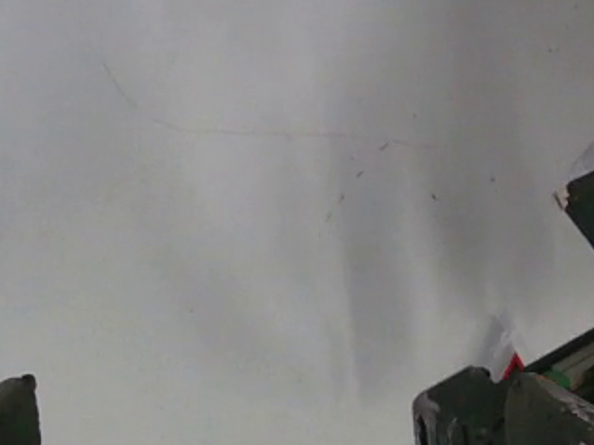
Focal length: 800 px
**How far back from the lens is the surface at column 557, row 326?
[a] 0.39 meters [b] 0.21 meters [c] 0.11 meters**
[a]

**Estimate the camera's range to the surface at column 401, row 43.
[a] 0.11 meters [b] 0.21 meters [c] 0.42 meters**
[c]

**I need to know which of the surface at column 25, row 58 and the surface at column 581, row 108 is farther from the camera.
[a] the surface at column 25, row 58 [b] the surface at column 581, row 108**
[b]

